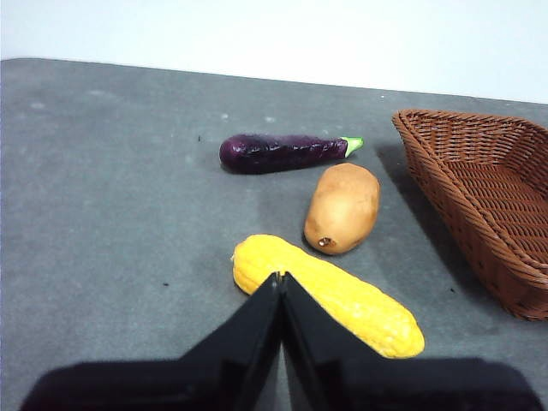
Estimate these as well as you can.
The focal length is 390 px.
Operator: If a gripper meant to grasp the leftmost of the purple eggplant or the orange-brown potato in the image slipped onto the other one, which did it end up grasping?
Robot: the orange-brown potato
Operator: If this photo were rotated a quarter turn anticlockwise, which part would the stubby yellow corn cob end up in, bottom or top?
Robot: top
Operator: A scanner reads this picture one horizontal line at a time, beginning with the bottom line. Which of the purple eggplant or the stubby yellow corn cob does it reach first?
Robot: the stubby yellow corn cob
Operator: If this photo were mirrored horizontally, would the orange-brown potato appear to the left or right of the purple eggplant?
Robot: left
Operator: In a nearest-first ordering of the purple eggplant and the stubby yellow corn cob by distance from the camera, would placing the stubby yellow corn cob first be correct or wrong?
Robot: correct
